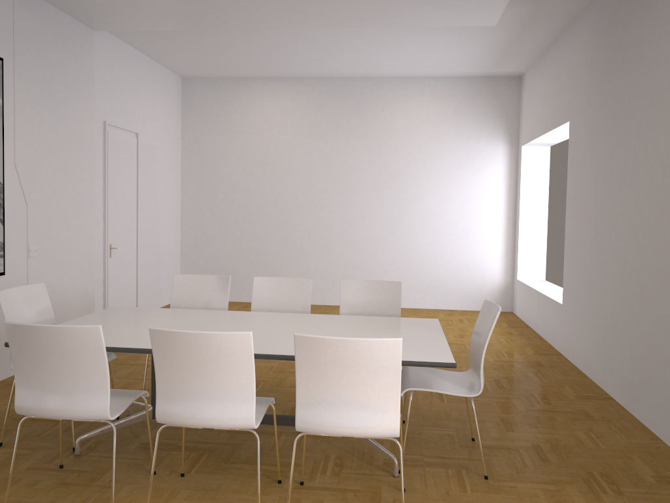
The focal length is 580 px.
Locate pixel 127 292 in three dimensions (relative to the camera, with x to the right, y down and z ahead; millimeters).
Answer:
(-2642, 677, 7401)

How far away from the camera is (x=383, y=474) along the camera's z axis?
10.6 ft

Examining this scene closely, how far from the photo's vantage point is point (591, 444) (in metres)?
3.73

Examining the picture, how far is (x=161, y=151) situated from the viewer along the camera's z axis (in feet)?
27.5

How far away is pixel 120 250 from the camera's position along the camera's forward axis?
718 cm

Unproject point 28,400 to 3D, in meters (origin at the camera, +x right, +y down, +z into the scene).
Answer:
(-1.45, 0.76, 2.75)

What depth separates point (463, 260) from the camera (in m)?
8.78

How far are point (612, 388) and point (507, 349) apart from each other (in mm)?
1634

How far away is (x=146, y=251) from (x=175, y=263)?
1.08 meters

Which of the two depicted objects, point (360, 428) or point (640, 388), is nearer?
point (360, 428)

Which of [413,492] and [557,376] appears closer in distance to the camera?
[413,492]

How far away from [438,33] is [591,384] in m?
4.05

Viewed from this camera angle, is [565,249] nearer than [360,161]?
Yes

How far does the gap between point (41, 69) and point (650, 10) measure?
5057 millimetres

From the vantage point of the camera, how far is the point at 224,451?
351cm

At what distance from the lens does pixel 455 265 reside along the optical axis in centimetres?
880

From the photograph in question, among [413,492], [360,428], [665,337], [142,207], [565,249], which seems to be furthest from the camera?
[142,207]

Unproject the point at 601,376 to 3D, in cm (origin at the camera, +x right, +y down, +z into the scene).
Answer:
(228, 118, 496)

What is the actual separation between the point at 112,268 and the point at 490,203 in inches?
211

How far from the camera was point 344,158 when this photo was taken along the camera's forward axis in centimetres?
890

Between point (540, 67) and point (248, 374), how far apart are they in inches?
247

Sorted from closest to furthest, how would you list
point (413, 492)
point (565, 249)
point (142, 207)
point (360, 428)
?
1. point (360, 428)
2. point (413, 492)
3. point (565, 249)
4. point (142, 207)

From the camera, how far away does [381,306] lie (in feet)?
14.8
